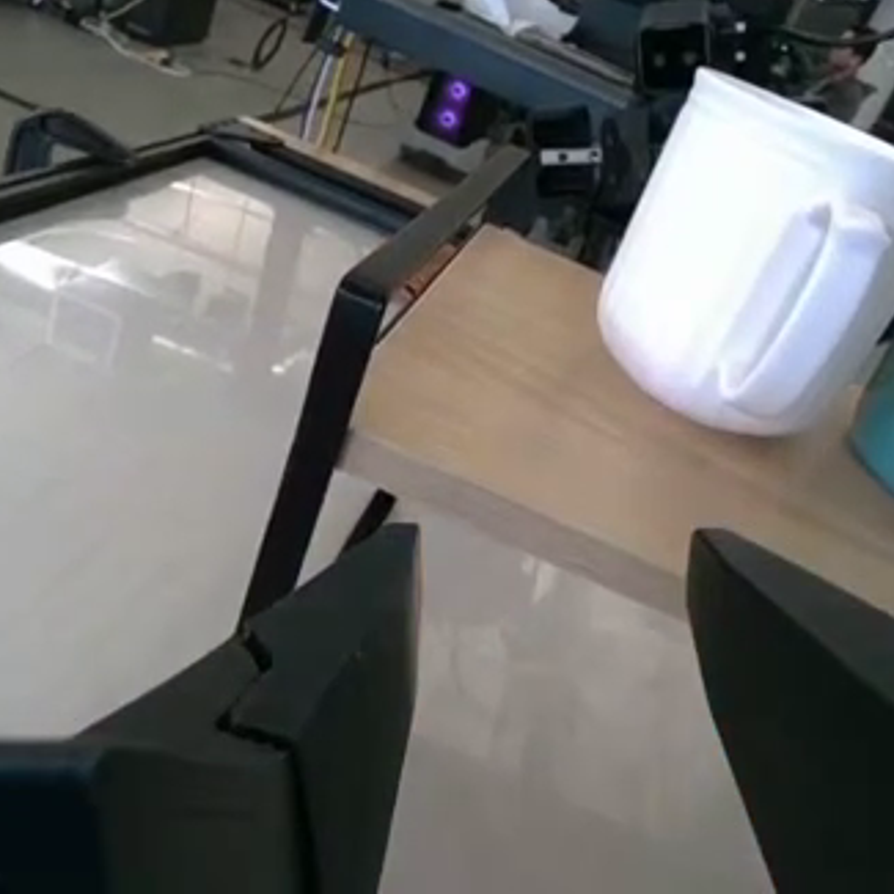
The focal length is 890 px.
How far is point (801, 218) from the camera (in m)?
0.222
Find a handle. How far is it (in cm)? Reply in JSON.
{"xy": [829, 259], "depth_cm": 22.5}
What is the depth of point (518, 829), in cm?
27.8
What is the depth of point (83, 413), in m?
0.359
